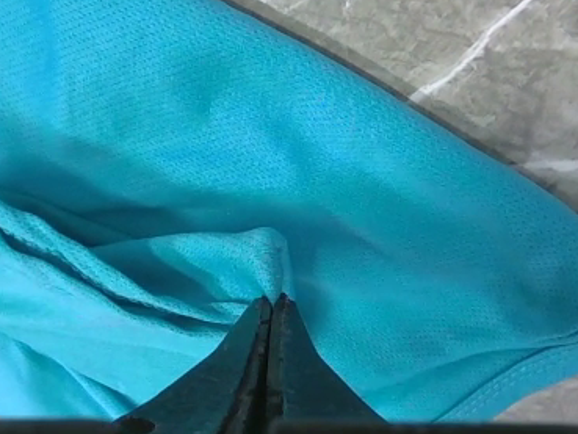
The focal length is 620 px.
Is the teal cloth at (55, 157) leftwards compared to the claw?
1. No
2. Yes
2

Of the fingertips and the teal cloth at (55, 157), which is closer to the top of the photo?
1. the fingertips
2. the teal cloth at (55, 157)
2

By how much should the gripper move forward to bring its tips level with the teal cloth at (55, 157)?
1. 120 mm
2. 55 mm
2

